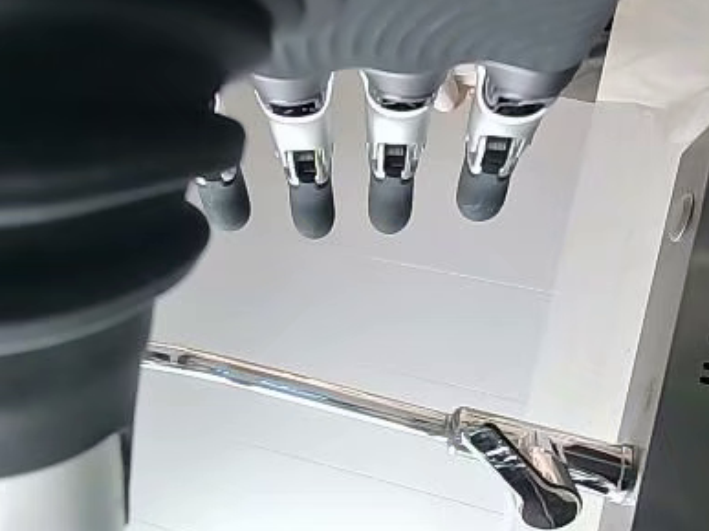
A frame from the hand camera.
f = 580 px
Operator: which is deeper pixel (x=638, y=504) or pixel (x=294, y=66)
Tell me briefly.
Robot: Pixel (x=638, y=504), by depth.
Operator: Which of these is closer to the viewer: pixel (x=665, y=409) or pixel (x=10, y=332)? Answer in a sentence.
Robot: That would be pixel (x=10, y=332).
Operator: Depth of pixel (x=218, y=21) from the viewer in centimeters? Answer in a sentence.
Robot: That's 6cm.
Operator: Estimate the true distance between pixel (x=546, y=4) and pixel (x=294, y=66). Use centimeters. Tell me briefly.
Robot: Around 4cm, point to point.
